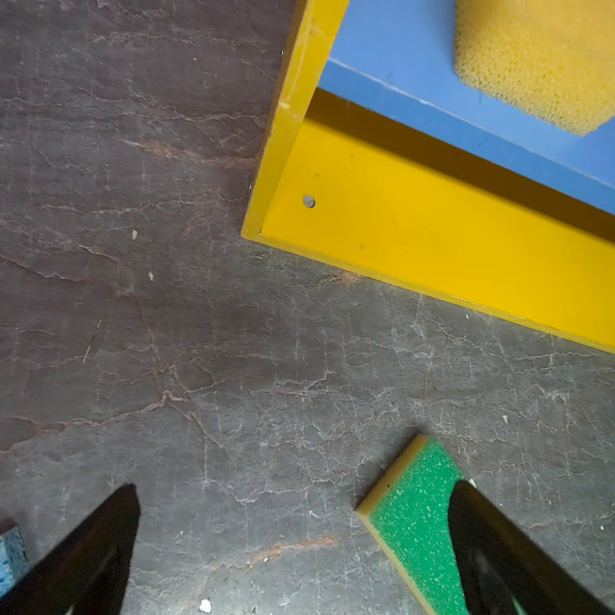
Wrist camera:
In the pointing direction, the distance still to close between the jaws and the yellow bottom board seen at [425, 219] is 8.8 inches.
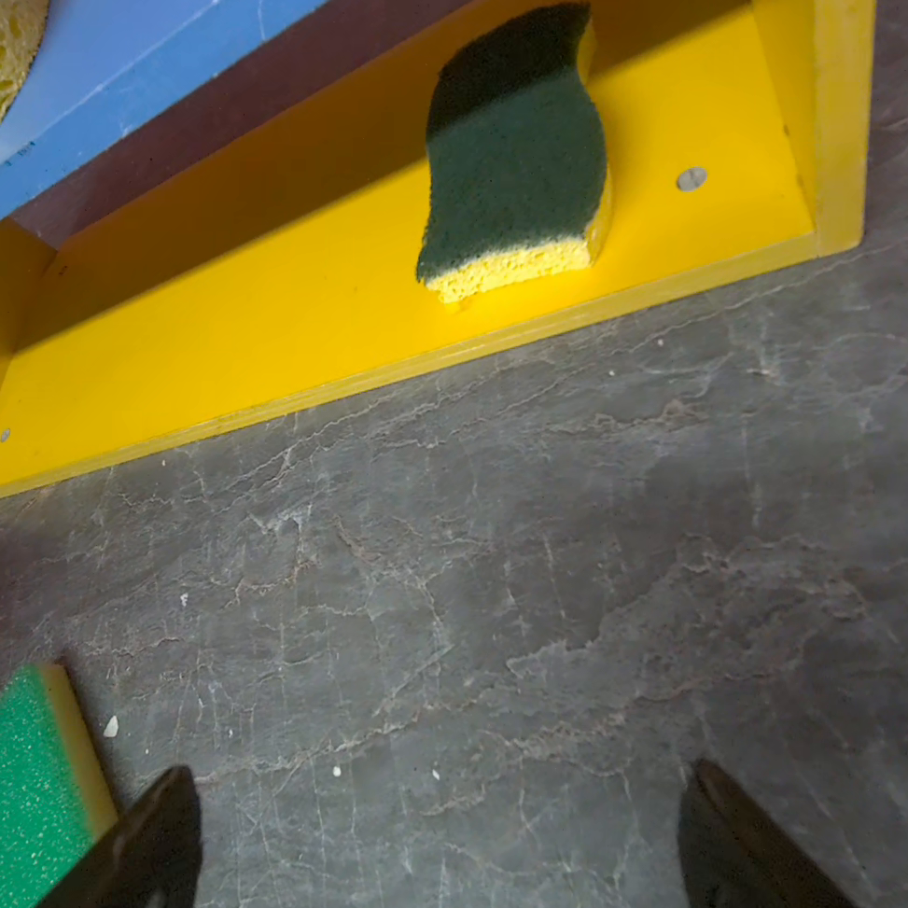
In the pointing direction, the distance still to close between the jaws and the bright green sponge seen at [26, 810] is 4.0 inches.
